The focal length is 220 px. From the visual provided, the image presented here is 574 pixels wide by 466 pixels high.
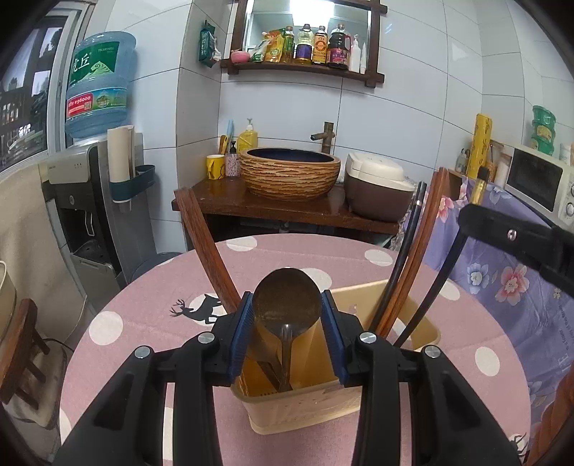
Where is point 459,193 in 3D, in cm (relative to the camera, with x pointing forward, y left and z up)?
(88.4, -91.3, 24.8)

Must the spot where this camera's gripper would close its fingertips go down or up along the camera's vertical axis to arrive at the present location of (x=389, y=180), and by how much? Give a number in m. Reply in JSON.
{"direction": "up", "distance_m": 0.210}

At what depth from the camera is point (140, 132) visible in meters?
0.612

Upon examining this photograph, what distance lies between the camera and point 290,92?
0.865 metres

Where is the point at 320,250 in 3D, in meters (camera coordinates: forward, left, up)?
(0.487, -0.074, -0.021)

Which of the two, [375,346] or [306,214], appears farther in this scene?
[306,214]

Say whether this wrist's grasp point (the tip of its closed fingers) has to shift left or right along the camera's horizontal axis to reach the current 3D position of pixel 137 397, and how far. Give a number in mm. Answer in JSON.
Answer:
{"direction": "left", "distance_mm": 45}

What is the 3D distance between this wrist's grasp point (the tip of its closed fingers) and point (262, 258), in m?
0.315

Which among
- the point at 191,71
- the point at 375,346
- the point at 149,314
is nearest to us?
the point at 375,346

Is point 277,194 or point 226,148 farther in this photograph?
point 226,148

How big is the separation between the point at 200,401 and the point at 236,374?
0.026 m

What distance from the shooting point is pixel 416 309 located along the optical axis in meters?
0.145

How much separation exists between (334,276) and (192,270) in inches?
10.68

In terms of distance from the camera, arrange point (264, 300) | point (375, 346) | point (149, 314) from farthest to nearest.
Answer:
point (149, 314)
point (264, 300)
point (375, 346)

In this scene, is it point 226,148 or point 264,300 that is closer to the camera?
point 264,300

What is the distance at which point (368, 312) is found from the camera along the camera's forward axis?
0.176 meters

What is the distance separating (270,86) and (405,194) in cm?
77.8

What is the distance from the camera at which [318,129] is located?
95.0 centimetres

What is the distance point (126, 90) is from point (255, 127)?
2.084 feet

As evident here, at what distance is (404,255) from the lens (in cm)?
16.2

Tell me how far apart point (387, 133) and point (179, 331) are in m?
1.135

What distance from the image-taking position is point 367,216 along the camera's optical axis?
662 millimetres

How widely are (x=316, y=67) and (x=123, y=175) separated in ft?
2.793

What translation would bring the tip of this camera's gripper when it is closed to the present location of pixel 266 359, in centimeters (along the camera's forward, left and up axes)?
(0.8, 1.5, -4.9)

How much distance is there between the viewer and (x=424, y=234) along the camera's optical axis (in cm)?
15.1

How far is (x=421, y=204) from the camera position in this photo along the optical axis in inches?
6.35

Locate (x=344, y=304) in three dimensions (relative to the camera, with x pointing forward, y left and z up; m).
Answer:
(0.166, -0.046, -0.051)
